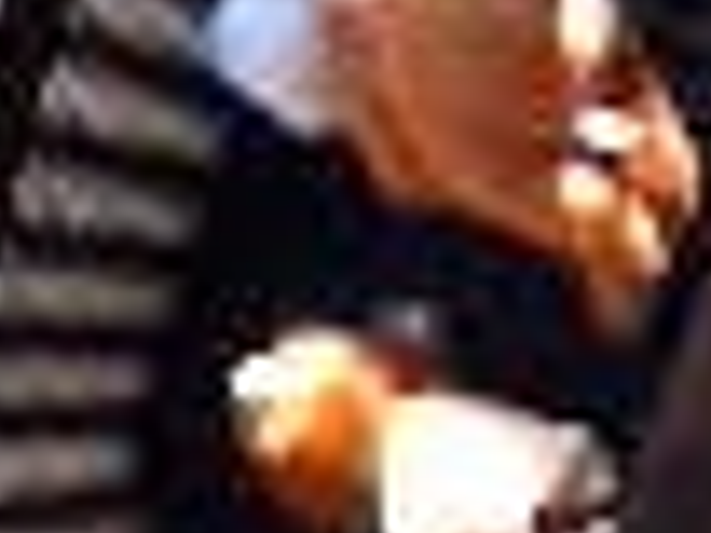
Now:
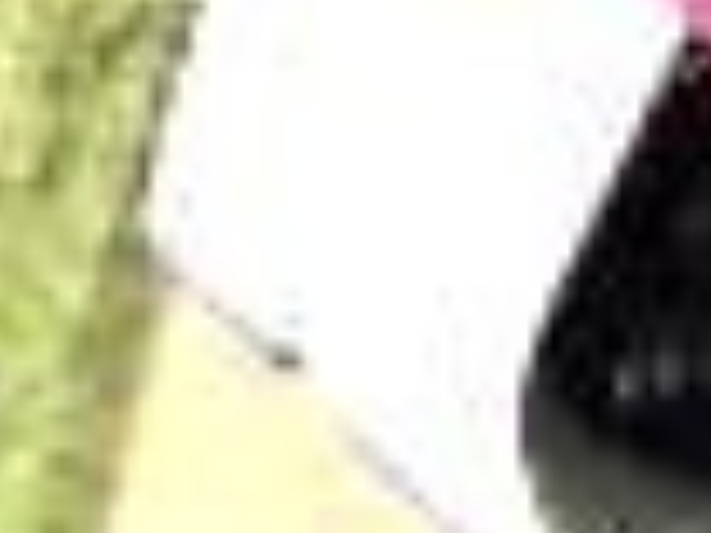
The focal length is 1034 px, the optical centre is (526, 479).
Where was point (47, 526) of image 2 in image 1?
out of view
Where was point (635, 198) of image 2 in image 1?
out of view
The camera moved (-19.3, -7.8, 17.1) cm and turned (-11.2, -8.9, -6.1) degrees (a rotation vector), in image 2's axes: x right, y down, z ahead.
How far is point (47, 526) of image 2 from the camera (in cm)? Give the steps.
In image 1: out of view, so can't triangulate
Depth ≈ 170.0 cm
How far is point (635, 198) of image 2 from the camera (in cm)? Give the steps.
In image 1: out of view, so can't triangulate
Depth ≈ 21.1 cm
